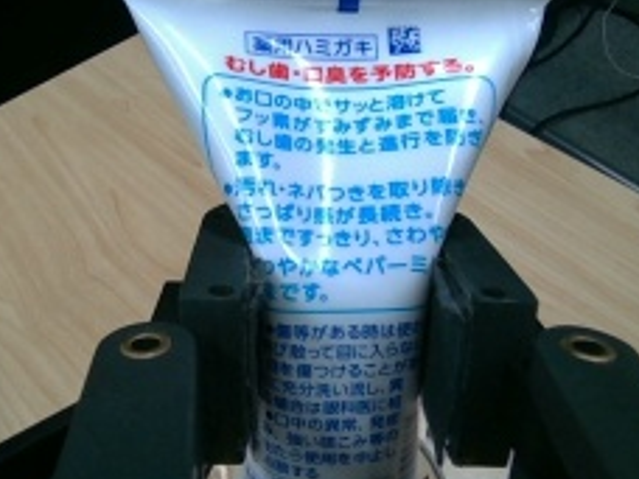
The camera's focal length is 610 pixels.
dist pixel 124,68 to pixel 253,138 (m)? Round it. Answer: 0.45 meters.
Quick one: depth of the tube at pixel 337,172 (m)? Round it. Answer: 0.09 meters.
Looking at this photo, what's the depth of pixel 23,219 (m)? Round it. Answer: 0.39 meters.
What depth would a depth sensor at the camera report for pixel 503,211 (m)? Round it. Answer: 0.38 meters.
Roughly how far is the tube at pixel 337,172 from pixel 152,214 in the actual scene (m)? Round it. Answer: 0.33 meters.
